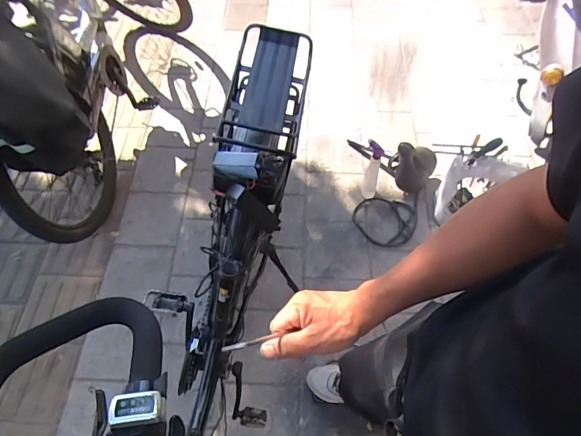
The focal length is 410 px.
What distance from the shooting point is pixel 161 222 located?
1.570 meters

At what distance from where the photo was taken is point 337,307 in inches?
18.51

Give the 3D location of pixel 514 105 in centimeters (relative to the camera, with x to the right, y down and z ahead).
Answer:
(131.4, -66.0, 240.9)

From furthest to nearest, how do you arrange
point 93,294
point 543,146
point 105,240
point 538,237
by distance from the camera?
point 543,146 > point 105,240 > point 93,294 > point 538,237

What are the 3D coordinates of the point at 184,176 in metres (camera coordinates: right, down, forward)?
(-0.427, -0.167, 1.652)

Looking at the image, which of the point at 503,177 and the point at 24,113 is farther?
the point at 503,177

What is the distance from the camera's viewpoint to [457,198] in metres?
1.577

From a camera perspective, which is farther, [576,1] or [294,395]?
[576,1]

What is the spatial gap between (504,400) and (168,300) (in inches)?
31.93

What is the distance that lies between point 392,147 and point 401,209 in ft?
1.316

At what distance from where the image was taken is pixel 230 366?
1014 millimetres

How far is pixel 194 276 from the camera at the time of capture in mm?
1416

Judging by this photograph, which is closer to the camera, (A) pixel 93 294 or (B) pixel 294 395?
(B) pixel 294 395

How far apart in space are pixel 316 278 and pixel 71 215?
0.979 metres

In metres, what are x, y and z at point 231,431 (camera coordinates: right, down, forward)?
(-0.167, 0.606, 1.164)

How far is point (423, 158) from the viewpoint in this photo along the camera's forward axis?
1641 mm

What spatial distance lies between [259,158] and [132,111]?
1290mm

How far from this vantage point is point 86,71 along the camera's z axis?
1768 millimetres

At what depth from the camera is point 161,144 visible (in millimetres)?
1864

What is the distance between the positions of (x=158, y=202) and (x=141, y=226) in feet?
0.380

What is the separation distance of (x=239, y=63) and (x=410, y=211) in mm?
911

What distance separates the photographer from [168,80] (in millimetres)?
2190

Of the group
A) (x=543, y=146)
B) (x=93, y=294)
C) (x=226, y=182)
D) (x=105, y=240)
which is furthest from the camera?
(x=543, y=146)
